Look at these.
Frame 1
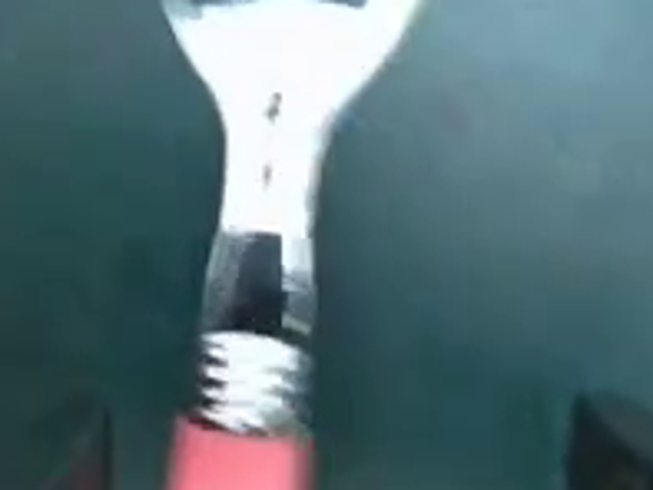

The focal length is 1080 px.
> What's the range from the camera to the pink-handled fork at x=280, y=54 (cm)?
Estimated at 12 cm.
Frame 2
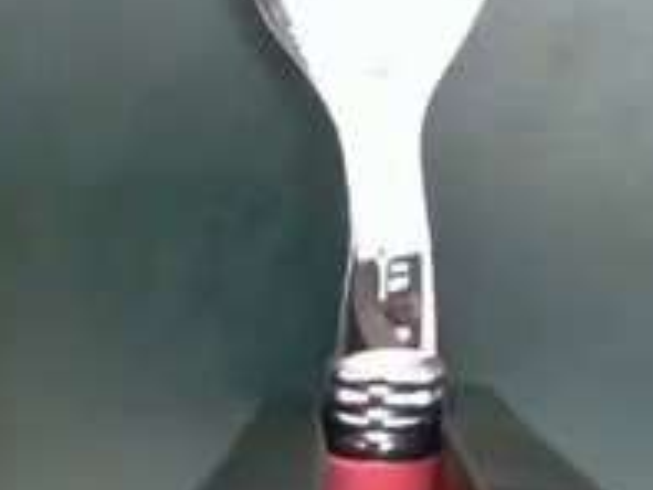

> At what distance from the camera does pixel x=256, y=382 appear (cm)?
About 13 cm from the camera.
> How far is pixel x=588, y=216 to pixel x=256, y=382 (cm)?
Estimated: 4 cm.
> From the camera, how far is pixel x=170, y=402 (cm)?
Roughly 12 cm.
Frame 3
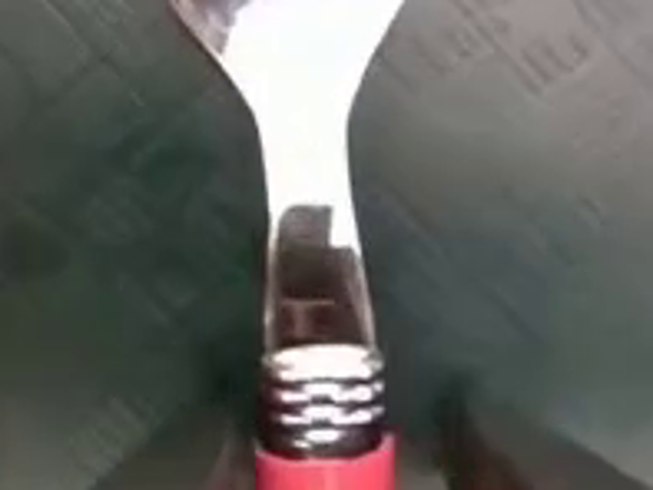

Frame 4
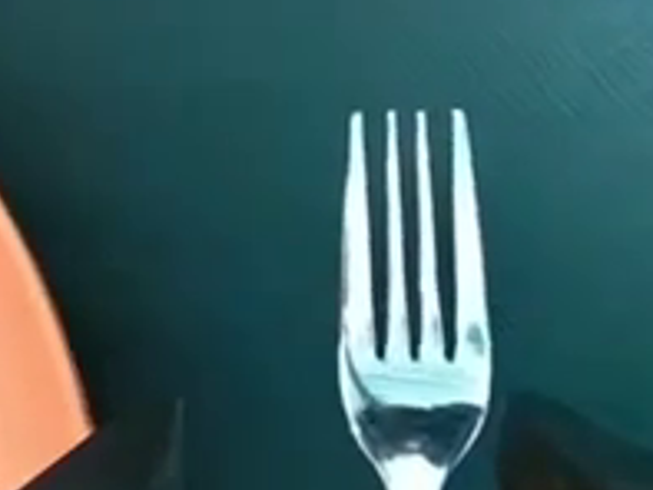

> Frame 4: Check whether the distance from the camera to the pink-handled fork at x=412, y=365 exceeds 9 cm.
Yep
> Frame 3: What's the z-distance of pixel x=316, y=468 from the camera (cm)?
Pixel x=316, y=468 sits about 9 cm away.
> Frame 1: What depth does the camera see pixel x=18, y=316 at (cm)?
Its depth is about 12 cm.
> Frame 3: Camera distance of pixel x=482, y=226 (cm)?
Its depth is about 11 cm.
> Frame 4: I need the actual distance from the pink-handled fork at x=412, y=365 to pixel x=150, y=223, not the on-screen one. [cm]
About 6 cm, straight-line.
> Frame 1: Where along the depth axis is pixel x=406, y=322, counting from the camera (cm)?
Maybe 13 cm.
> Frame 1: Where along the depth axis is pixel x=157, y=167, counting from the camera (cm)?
The camera is 12 cm from pixel x=157, y=167.
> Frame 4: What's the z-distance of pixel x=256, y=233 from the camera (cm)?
That's 21 cm.
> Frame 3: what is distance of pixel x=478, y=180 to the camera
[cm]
Maybe 11 cm.
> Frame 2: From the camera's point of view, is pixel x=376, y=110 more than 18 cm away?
Nope
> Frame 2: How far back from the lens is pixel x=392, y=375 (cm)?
I'd say 10 cm.
